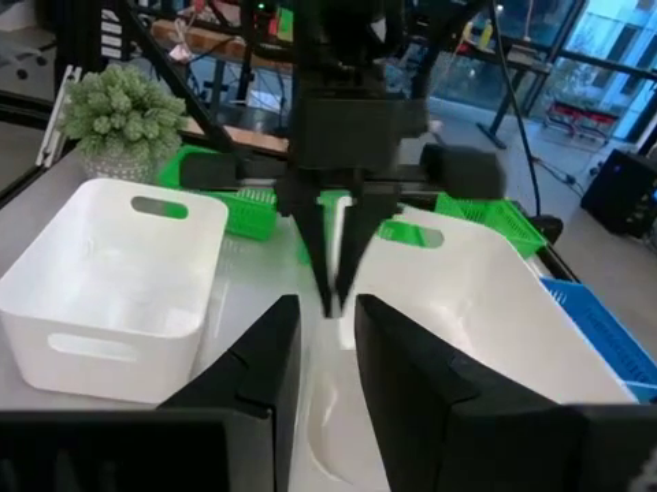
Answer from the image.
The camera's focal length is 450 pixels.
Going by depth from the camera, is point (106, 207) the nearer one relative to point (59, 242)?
No

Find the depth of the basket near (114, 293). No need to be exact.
407 mm

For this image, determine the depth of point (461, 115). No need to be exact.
4708 mm

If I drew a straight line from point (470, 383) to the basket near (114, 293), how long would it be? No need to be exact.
407 mm

